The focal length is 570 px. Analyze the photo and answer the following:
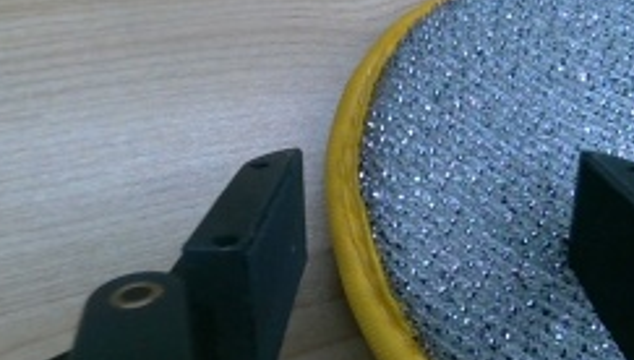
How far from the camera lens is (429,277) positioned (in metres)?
0.100

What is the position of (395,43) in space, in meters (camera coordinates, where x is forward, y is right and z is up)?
(0.125, 0.018, 0.031)

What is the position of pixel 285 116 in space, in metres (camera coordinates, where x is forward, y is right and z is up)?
(0.137, -0.007, 0.015)

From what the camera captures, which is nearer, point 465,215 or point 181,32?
point 465,215

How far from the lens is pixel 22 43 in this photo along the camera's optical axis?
0.138 meters

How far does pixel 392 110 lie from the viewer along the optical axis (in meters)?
0.108

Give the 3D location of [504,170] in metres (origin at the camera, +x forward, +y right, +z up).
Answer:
(0.105, 0.036, 0.002)

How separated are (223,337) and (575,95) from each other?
8.3cm

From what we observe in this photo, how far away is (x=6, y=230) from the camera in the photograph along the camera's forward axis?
0.410ft

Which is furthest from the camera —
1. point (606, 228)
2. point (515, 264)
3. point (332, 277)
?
point (332, 277)

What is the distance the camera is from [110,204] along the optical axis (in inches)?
5.04

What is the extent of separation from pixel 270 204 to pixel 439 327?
0.128ft

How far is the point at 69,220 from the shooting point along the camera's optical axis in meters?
0.126

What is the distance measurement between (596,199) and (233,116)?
0.278 feet

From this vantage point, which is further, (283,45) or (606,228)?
(283,45)

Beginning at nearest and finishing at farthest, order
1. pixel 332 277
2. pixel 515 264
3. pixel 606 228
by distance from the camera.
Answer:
pixel 606 228 < pixel 515 264 < pixel 332 277

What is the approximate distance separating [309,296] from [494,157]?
0.164 feet

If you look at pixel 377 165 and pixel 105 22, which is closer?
pixel 377 165

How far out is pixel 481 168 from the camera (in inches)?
4.12

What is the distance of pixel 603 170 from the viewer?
0.078 m

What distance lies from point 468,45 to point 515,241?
0.134 ft

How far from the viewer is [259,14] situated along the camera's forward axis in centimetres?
14.4
